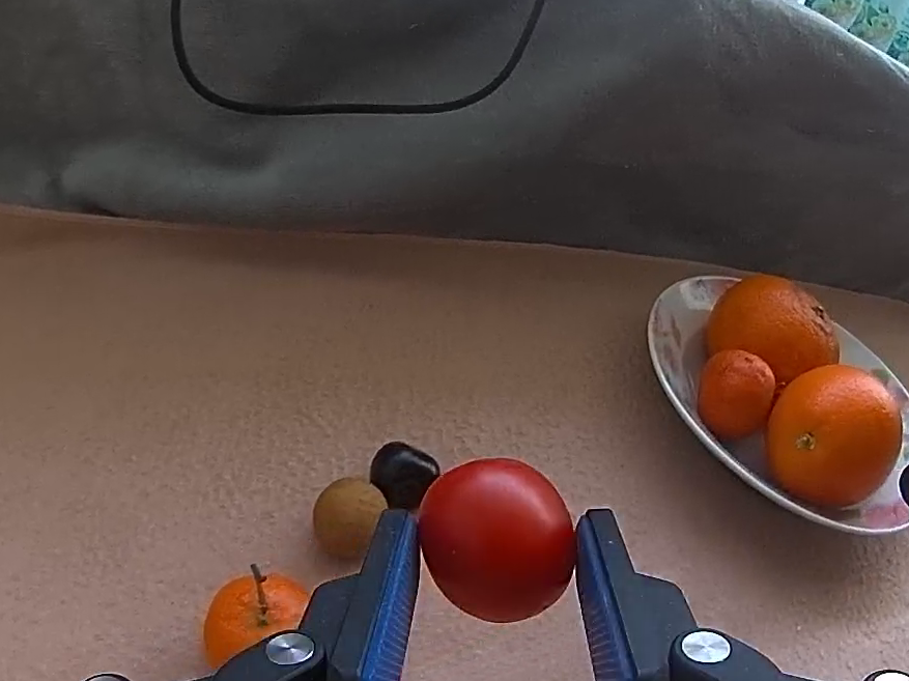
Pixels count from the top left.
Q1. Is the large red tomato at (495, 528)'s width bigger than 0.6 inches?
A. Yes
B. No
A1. A

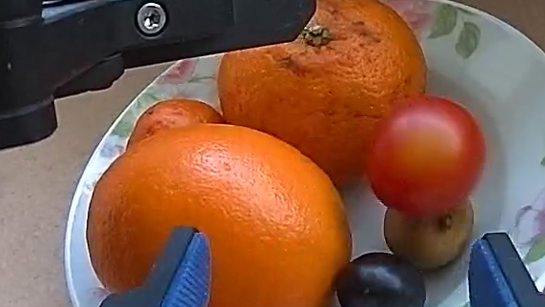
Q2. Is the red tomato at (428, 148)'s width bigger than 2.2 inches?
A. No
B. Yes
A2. A

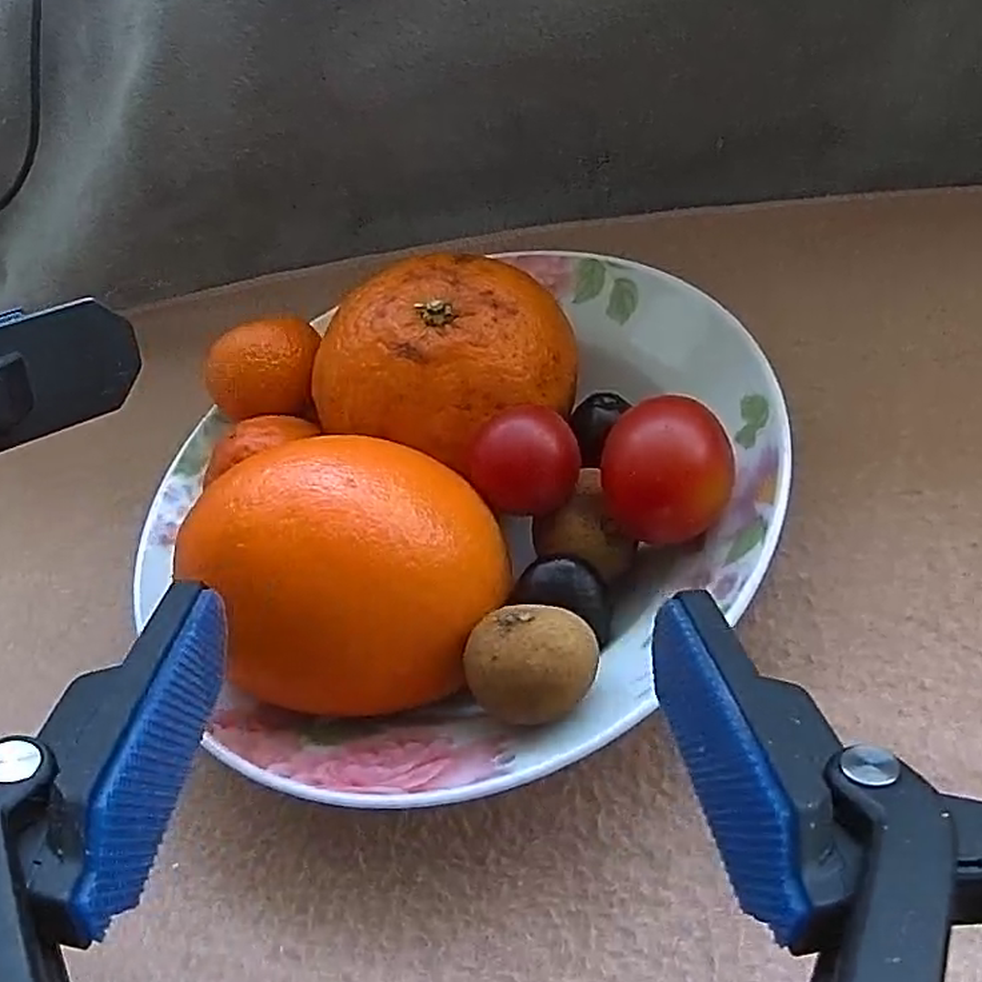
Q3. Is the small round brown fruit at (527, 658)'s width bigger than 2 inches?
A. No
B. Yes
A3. A

